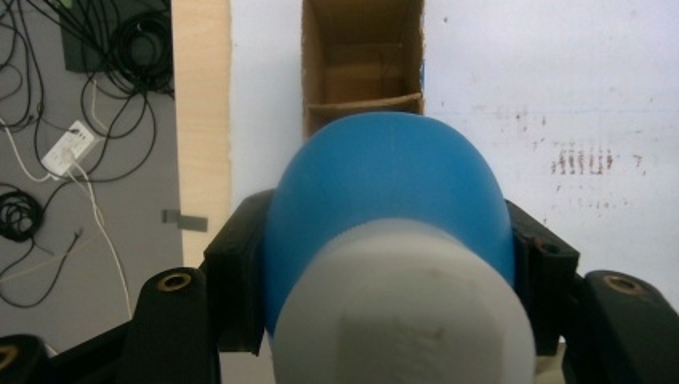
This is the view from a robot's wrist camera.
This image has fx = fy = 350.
> width of the power strip (m)?
Just about 0.096 m.
> Roughly how far is the box near (361,34) from the power strip near (76,143) in the actual scene (m)?
Around 1.265 m, point to point.
> The power strip or the box near (361,34): which one is farther away from the camera?
The power strip is further away.
